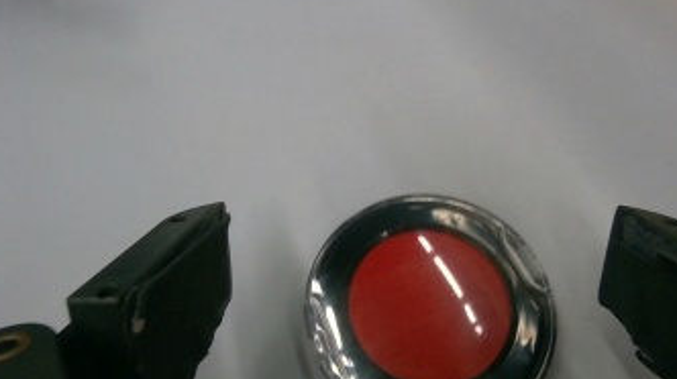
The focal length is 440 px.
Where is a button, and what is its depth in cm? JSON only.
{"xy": [431, 312], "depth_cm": 10.8}
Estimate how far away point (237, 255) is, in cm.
12.5
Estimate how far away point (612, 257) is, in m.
0.087
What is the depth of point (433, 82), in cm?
16.3
